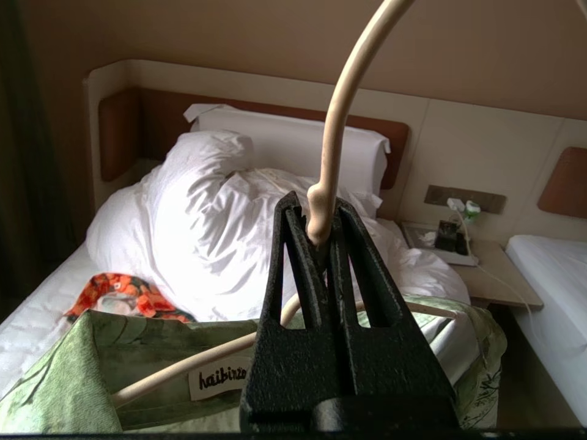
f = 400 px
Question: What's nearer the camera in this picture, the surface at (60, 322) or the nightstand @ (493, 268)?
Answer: Of the surface at (60, 322) and the nightstand @ (493, 268), the lower depth value goes to the surface at (60, 322).

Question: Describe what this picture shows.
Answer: A black gripper holds a pale cord-like strap attached to a green fabric item in front of an unmade bed with white bedding, with a bedside table and part of another bed to the right.

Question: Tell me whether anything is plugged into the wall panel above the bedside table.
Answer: Yes, there are plugs in the wall panel.

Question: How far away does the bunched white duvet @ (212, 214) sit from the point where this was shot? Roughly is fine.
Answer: The camera sees the bunched white duvet @ (212, 214) at a depth of 1.0m.

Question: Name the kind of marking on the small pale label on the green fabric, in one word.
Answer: Lettering

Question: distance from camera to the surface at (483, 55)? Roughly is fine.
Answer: In camera coordinates, the surface at (483, 55) has a depth of 1.5m.

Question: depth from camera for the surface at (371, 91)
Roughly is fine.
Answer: The picture puts the surface at (371, 91) at a depth of 1.6m.

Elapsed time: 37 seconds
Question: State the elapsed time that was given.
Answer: 37 seconds

